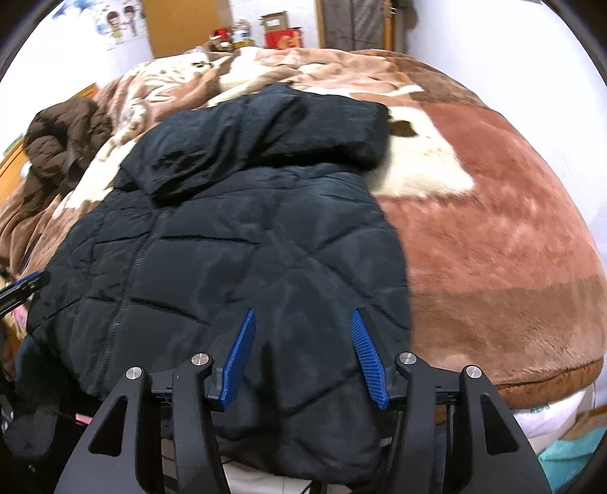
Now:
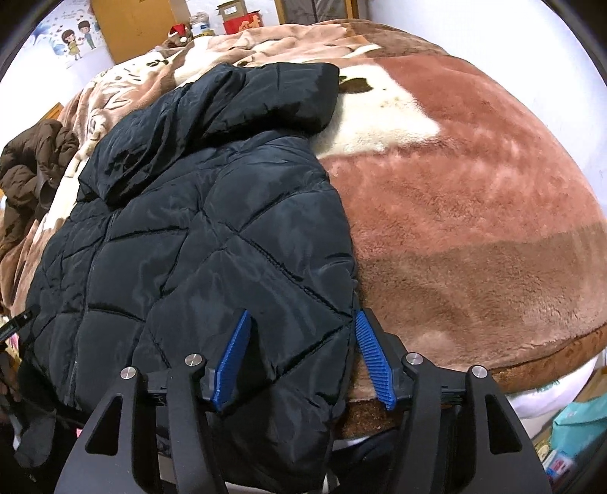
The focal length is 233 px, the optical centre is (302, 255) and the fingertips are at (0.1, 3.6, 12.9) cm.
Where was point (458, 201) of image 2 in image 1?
[484, 251]
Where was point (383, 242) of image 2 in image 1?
[425, 279]
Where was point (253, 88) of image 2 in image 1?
[317, 118]
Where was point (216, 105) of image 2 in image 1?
[280, 127]
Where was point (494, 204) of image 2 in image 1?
[511, 256]
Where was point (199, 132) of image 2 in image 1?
[259, 149]
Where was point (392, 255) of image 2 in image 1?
[430, 290]
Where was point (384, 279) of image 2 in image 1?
[424, 310]
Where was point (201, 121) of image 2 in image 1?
[263, 139]
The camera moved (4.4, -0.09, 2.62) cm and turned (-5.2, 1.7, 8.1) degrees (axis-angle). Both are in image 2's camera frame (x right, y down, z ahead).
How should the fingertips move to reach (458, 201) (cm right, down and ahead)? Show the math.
Same point in image 1: (484, 251)
Lens distortion: too large to triangulate
Depth by eye ≈ 16.3 cm
Right of the camera ≈ 13.3 cm
Down from the camera ≈ -4.6 cm
From the fingertips = (right, down, depth) - fingertips = (13.3, -4.6, 16.3) - (0.1, 3.6, 12.9) = (13.2, -8.2, 3.4) cm
If I closed now, would that point be between the fingertips? no
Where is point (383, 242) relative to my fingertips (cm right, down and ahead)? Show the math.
Same point in image 1: (425, 279)
Lens distortion: too large to triangulate
Depth by eye ≈ 16.3 cm
Right of the camera ≈ 5.9 cm
Down from the camera ≈ -0.9 cm
From the fingertips = (right, down, depth) - fingertips = (5.9, -0.9, 16.3) - (0.1, 3.6, 12.9) = (5.8, -4.5, 3.4) cm
If I closed now, would that point be between the fingertips? no
